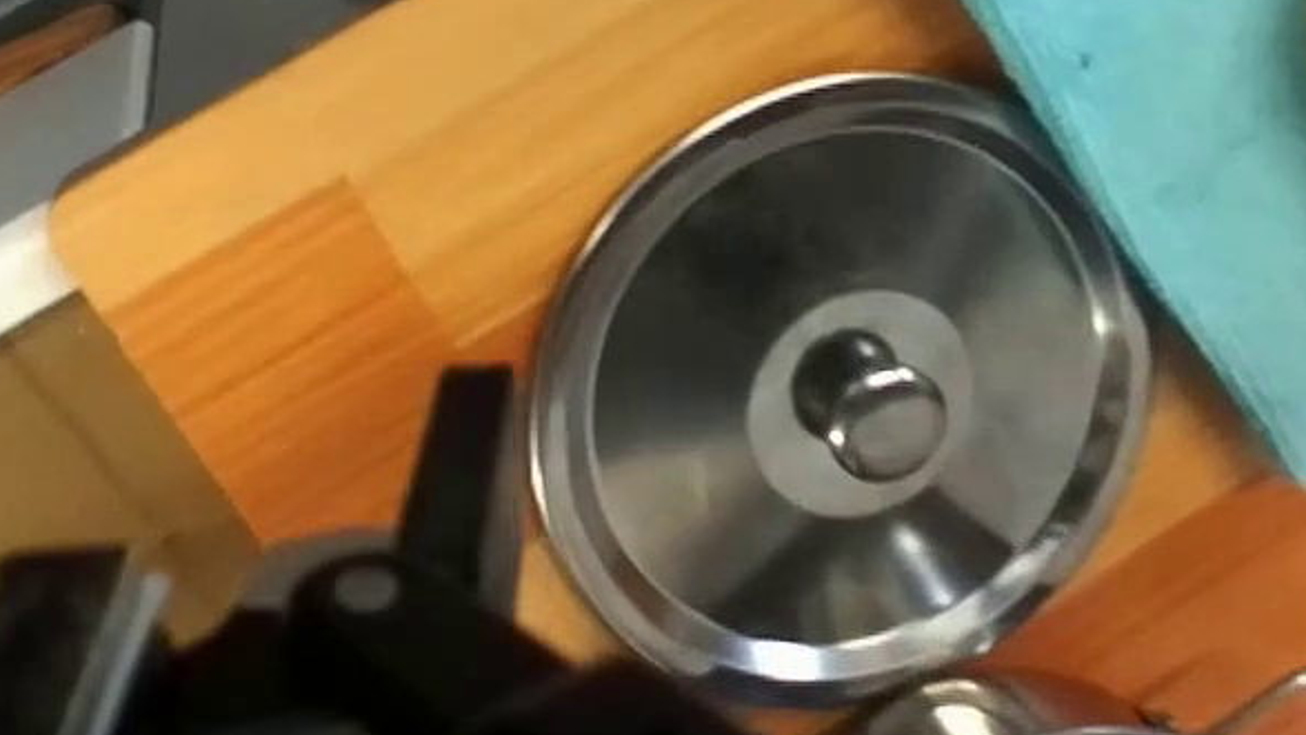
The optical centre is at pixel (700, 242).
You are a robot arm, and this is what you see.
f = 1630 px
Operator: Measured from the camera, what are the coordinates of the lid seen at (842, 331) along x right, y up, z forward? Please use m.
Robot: (0.022, -0.014, 0.239)
